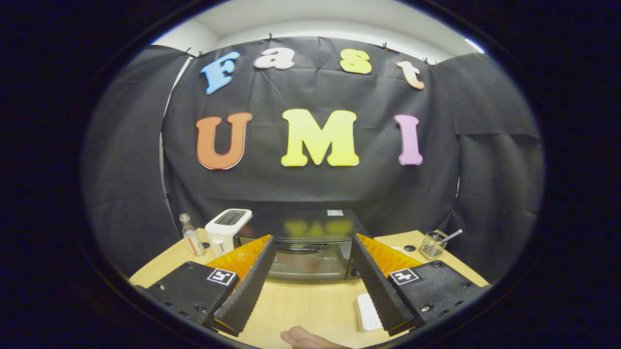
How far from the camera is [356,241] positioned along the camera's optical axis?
5.13 inches

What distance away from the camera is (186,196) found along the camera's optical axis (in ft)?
2.017

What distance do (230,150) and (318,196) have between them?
46.7cm

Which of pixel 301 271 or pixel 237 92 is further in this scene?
pixel 237 92

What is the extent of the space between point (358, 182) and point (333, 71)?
2.221ft

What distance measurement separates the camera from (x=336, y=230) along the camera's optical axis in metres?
0.354

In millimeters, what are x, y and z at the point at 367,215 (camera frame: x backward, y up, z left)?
(-686, -212, -250)

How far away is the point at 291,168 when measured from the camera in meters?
0.661

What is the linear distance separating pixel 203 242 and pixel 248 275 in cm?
63.9

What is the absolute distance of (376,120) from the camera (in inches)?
26.30

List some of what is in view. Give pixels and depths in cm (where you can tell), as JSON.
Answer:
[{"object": "small square marker", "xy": [222, 277], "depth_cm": 5.8}, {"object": "clear glass", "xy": [432, 245]}, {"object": "white slot toaster", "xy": [227, 228], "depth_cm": 39.1}, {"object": "pale wooden table", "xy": [310, 301]}, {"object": "toaster oven", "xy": [308, 242], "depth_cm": 30.2}, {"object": "small clear bottle", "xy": [190, 236]}]

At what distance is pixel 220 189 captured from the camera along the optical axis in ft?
2.075

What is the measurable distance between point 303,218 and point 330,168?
31.4 centimetres

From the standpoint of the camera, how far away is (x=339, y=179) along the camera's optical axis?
2.209 feet

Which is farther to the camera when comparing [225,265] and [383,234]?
[383,234]

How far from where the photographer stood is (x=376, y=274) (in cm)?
7.4

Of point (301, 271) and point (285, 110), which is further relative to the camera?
point (285, 110)

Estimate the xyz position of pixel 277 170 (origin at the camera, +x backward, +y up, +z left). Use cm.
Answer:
(-65.6, 3.2, 16.1)
